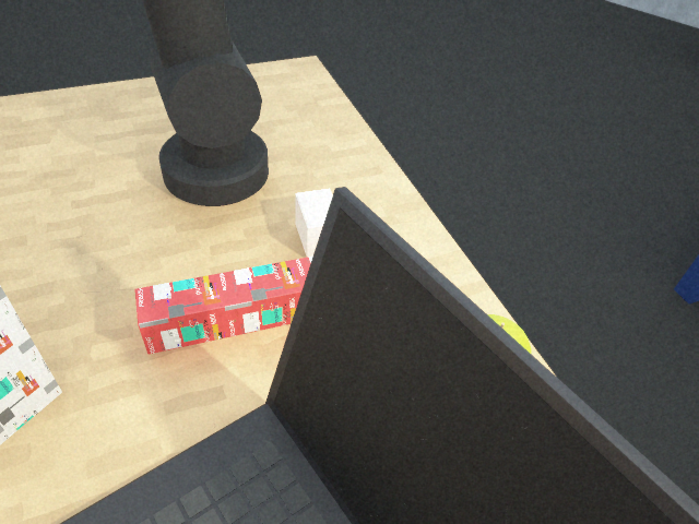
Between the box located at (220,305) and the surface at (304,516), the one closer to the camera is the surface at (304,516).
The camera depth at the surface at (635,87) is 235.4 centimeters.
Seen from the camera, the surface at (225,479) lies at a depth of 39.8 centimeters.
In camera coordinates, the surface at (519,138) has a depth of 203.6 centimeters.
In this image, the depth of the surface at (214,334) is roughly 48.9 centimeters.
Of the surface at (300,448) and the surface at (339,201), the more distant from the viewpoint is the surface at (300,448).
